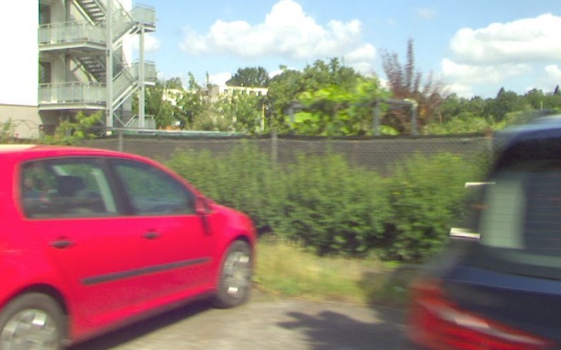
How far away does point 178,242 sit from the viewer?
17.4 ft

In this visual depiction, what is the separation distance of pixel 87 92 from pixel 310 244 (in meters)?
24.1

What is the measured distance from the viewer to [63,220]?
425 centimetres

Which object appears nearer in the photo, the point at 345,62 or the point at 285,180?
the point at 285,180

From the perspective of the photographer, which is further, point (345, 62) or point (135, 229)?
point (345, 62)

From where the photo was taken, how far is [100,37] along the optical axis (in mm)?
31577

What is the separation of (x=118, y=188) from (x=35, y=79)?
29.7 m

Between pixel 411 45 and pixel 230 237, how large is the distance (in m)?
9.30

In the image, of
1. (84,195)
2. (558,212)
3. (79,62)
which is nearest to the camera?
(558,212)

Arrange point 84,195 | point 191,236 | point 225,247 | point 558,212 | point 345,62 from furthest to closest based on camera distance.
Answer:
1. point 345,62
2. point 225,247
3. point 191,236
4. point 84,195
5. point 558,212

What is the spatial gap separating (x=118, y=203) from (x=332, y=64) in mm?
23134

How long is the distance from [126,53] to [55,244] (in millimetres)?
35463

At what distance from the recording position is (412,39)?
1488 cm

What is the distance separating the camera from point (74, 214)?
182 inches

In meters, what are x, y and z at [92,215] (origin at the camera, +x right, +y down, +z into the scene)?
(-1.37, 0.28, 4.78)

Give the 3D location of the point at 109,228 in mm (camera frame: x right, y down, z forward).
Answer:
(-1193, 358, 4589)

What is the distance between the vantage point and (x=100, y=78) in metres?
35.1

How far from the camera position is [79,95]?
34734 mm

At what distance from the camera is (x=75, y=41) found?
112 feet

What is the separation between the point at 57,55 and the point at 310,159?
88.0 ft

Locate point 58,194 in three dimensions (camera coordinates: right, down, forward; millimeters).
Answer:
(-1627, 139, 4796)

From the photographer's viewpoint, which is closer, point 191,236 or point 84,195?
point 84,195

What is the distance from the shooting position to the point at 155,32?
35.3 m
